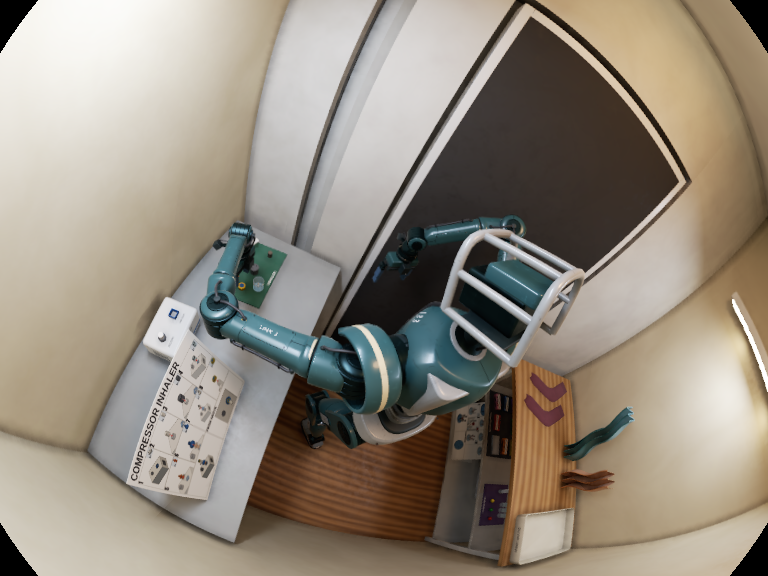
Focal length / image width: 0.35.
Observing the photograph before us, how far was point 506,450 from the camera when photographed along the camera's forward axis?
1329 mm

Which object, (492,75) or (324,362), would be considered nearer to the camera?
(324,362)

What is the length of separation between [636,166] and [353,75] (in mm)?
1011

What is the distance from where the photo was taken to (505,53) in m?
0.485

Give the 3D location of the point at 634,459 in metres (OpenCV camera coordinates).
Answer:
(1.280, 0.876, 0.752)

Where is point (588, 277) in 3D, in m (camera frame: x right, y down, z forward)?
(0.907, -0.047, 0.965)

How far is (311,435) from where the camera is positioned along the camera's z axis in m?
1.328

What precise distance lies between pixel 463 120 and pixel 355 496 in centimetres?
190.0

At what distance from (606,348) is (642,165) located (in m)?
1.159

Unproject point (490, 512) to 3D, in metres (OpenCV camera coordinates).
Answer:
(0.597, 1.258, 1.069)

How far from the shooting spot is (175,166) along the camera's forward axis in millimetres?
543

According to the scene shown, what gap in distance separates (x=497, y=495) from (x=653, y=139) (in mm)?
1829

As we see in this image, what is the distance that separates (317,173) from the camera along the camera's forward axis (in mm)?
1027

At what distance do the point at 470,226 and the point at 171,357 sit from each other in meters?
0.998

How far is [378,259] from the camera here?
114.9 cm

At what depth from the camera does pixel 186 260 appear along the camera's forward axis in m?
0.827

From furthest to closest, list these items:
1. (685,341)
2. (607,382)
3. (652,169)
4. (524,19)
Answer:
(607,382), (685,341), (652,169), (524,19)

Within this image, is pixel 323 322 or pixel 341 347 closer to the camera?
pixel 341 347

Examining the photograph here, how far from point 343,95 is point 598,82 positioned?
2.726 ft

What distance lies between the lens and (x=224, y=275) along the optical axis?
1.785 ft

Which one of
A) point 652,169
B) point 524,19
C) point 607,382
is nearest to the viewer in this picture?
point 524,19

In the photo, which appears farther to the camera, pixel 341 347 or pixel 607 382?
pixel 607 382

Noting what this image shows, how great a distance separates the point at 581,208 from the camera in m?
0.751
